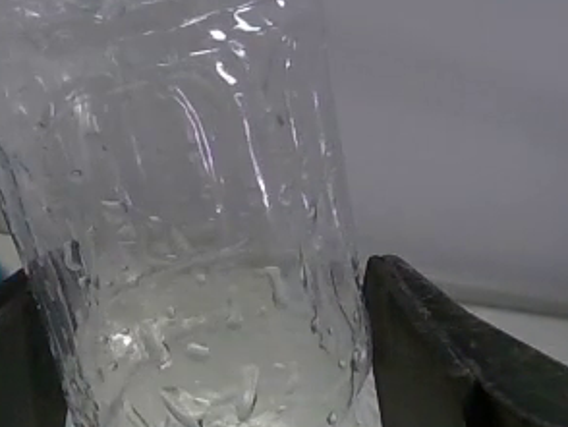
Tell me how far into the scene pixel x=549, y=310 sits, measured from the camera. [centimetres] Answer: 94.5 centimetres
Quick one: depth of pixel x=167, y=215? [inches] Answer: 7.1 inches
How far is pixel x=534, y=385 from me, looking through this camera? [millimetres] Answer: 83 millimetres
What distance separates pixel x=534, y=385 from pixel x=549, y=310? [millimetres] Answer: 917 millimetres
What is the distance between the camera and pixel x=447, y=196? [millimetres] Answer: 747 millimetres
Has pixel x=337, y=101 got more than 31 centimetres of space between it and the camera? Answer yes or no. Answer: yes
